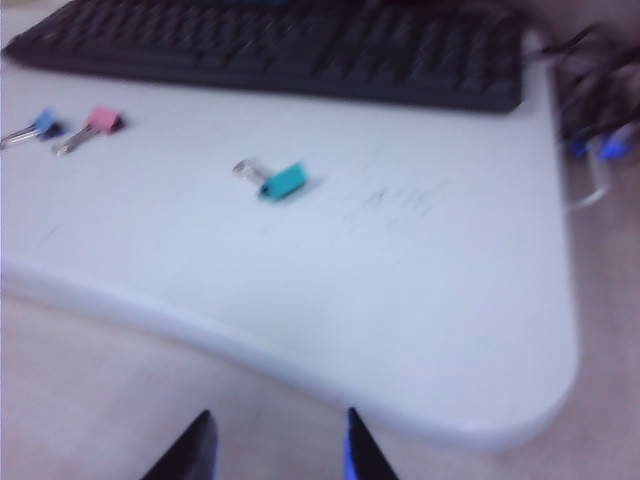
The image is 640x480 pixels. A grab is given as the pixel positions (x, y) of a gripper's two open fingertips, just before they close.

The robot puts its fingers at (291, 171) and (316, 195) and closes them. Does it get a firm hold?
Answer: Yes

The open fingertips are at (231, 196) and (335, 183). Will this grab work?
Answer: Yes

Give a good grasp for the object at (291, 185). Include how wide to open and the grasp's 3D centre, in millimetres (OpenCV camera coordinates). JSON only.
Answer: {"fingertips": [[230, 206], [335, 173]], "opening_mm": 66, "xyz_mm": [-23, -28, 259]}

